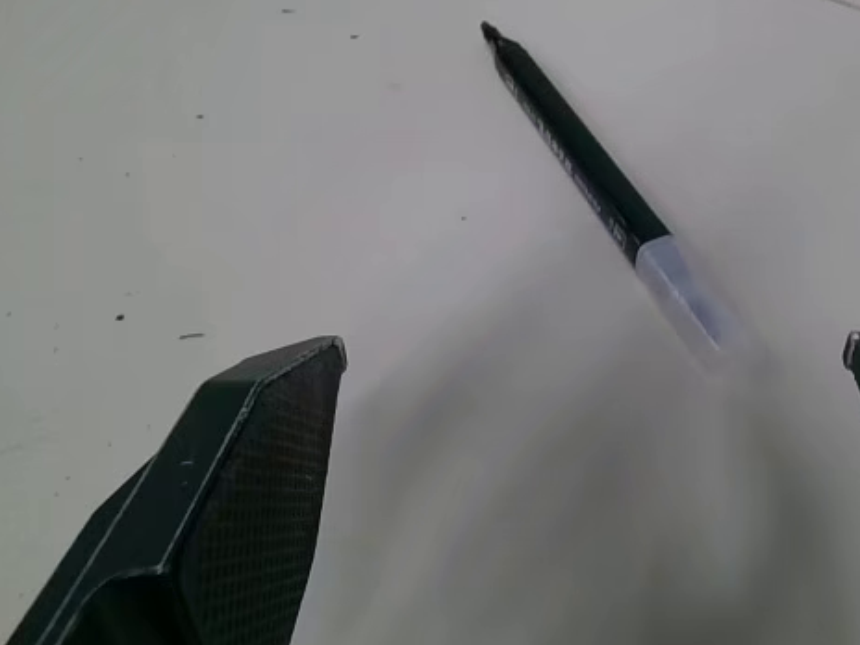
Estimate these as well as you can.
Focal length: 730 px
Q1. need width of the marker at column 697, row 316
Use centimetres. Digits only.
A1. 1.0

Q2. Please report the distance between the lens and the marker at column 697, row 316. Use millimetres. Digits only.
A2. 149

